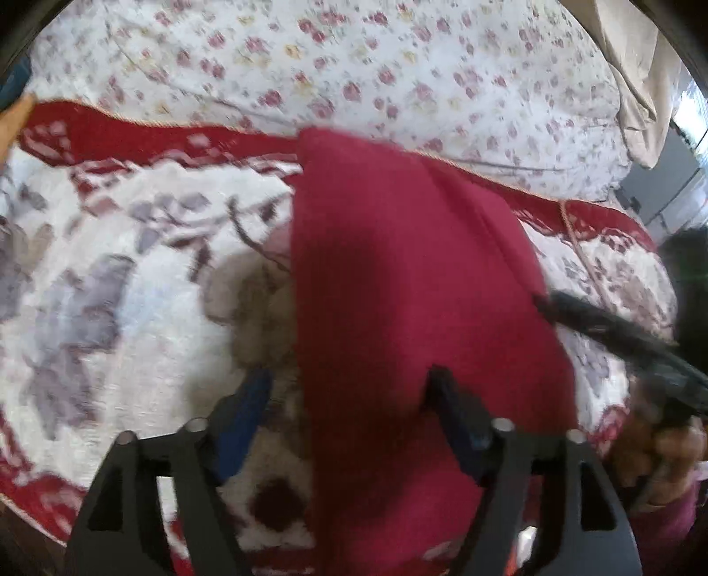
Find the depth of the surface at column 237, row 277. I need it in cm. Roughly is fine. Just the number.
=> 17
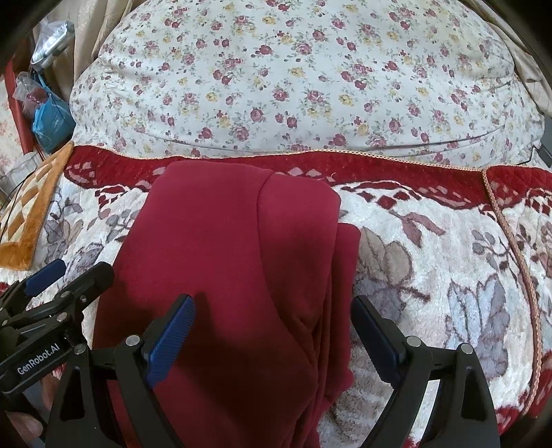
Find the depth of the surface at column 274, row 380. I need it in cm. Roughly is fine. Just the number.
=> 9
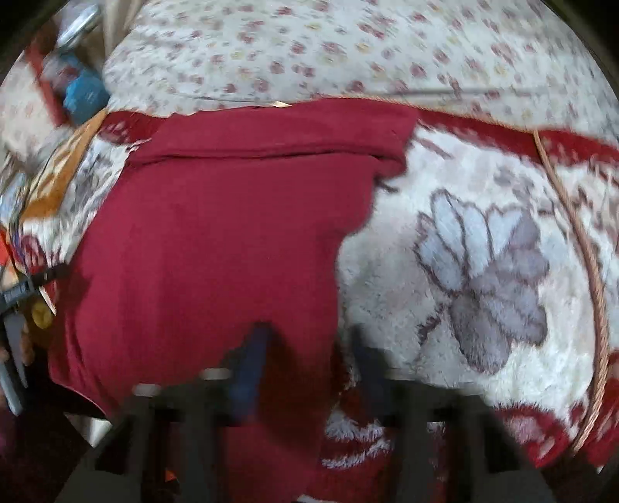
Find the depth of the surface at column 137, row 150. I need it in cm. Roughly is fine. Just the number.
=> 27
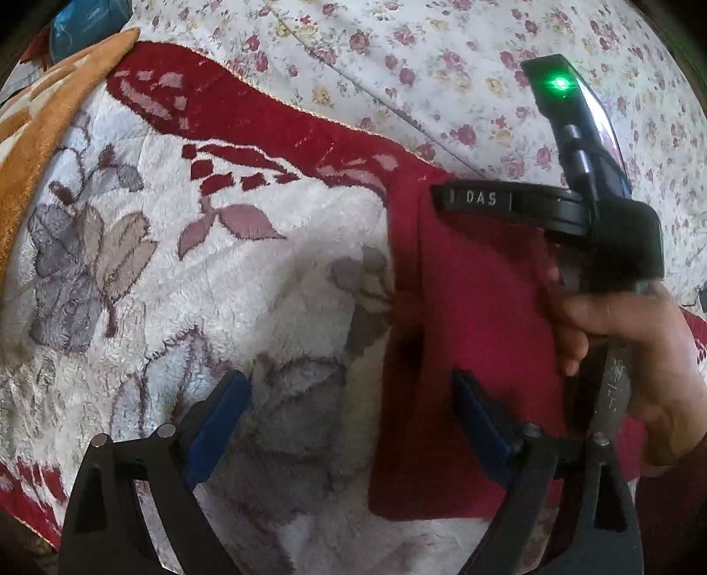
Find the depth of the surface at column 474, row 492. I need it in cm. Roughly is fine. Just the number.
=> 8
